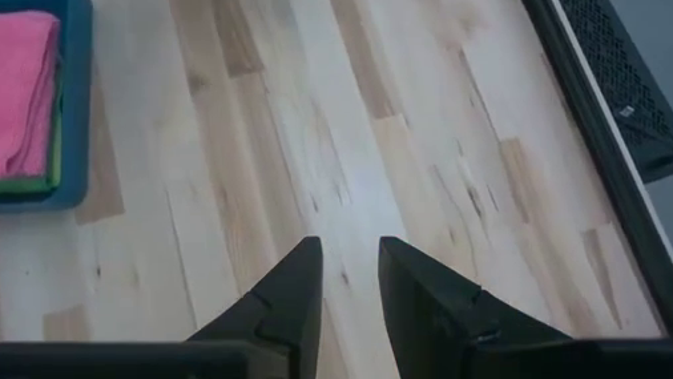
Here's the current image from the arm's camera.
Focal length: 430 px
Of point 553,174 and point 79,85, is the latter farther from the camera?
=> No
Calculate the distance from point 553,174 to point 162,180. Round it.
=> About 16 inches
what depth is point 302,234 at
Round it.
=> About 17 inches
